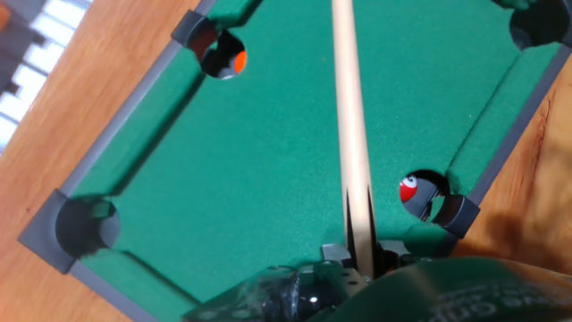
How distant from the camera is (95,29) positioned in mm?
349

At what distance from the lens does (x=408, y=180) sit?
0.30 m

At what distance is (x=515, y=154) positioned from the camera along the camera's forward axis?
1.113 feet

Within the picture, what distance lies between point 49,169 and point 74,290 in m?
0.10

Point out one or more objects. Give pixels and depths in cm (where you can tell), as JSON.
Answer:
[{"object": "pale wooden cue stick", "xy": [351, 125]}, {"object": "pool ball", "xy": [239, 62], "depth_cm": 31.2}, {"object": "small pool table", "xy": [223, 170], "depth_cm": 28.0}]

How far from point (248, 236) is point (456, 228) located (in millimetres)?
135

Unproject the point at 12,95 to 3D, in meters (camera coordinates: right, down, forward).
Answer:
(-0.235, -0.058, 0.342)

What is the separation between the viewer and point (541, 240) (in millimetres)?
330

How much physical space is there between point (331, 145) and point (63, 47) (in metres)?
0.25

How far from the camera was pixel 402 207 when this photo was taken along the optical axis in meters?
0.28

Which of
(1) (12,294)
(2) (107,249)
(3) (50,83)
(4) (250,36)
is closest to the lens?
(2) (107,249)

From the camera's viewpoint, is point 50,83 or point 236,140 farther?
point 50,83

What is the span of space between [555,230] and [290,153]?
23.0 cm

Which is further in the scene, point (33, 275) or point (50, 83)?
point (50, 83)

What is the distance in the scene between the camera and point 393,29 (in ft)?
0.97

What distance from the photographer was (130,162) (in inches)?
10.51

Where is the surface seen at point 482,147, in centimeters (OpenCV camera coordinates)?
(12.6, -1.1, 26.9)

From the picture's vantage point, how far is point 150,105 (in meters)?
0.27
